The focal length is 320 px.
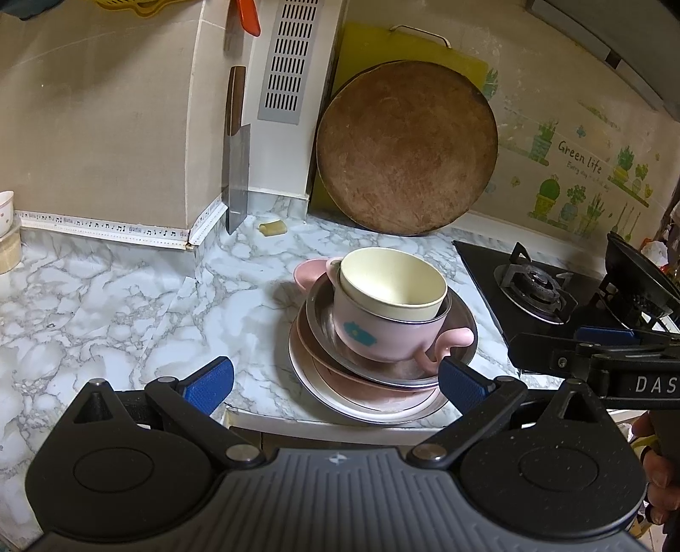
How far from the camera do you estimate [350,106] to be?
0.516 m

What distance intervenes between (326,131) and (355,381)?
448 mm

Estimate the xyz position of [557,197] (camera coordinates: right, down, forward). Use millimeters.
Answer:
(660, -248, 757)

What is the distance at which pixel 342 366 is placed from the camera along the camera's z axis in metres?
0.300

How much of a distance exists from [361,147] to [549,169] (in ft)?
1.892

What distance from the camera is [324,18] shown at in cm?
42.9

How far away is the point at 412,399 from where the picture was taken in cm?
31.4

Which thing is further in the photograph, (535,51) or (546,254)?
(546,254)

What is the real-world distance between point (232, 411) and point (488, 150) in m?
0.660

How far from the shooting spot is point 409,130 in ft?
1.813

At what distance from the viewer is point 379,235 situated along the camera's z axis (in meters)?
0.688

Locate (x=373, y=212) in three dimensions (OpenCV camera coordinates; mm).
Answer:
(79, -145, 663)

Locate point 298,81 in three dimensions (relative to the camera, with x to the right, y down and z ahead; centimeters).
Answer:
(-7.0, -37.1, 50.5)

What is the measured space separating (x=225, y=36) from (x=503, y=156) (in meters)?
0.706

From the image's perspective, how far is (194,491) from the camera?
0.044 m

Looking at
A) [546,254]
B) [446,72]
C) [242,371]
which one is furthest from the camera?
[546,254]

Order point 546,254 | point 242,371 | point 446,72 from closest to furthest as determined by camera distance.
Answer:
point 242,371 < point 446,72 < point 546,254

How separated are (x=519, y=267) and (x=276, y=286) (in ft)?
1.552

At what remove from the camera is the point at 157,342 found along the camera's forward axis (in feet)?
1.103

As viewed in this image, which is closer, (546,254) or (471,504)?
(471,504)

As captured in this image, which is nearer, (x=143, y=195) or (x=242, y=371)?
(x=242, y=371)

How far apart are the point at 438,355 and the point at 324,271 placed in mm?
192

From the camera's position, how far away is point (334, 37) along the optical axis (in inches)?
17.85
